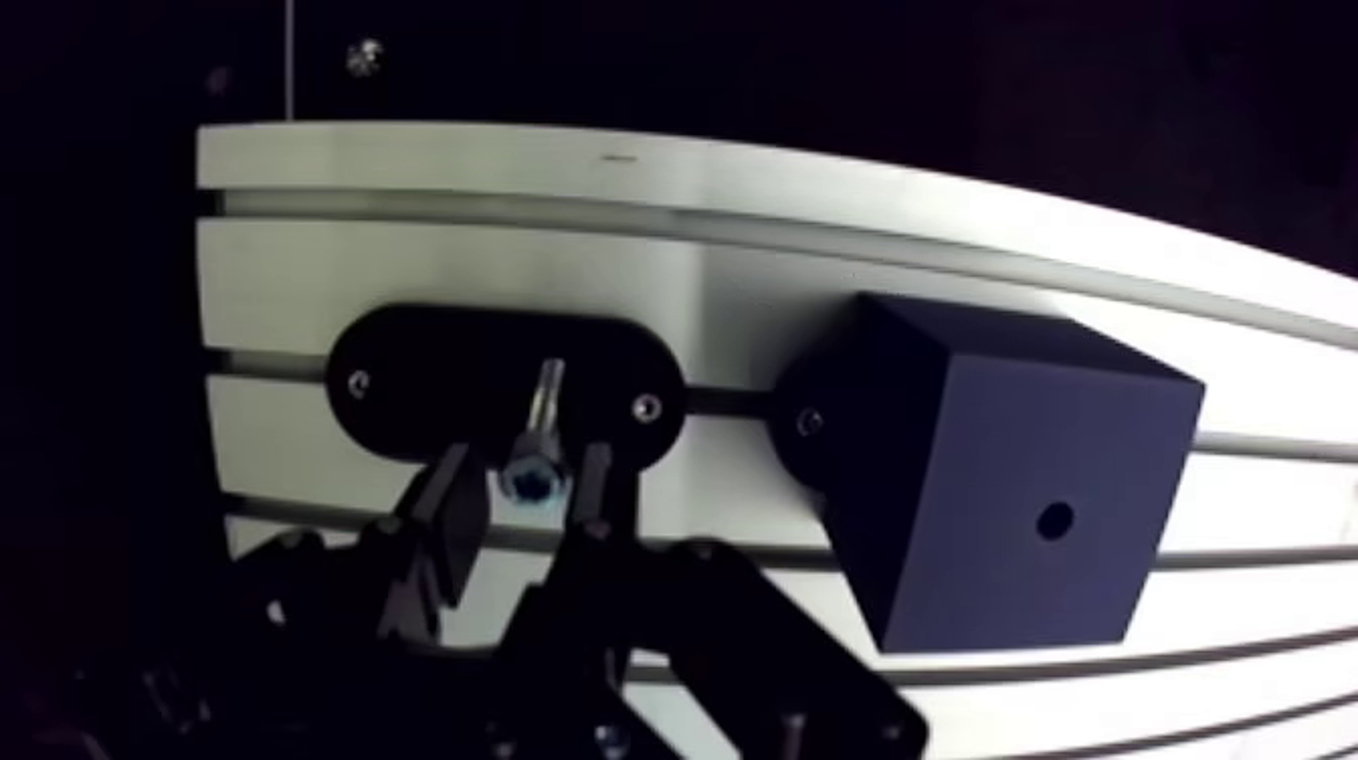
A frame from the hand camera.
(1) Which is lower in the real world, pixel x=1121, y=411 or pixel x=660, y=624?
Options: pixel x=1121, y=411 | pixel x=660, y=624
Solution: pixel x=1121, y=411
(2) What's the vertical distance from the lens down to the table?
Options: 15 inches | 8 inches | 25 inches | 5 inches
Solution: 8 inches
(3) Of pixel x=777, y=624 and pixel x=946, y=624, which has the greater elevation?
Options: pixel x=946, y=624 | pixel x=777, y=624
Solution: pixel x=777, y=624
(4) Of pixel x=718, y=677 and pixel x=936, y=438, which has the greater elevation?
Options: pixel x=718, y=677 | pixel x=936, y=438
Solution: pixel x=718, y=677
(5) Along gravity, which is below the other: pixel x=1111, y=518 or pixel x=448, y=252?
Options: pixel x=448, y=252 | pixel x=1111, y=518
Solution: pixel x=448, y=252
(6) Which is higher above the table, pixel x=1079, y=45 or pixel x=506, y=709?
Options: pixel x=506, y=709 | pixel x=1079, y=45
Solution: pixel x=506, y=709
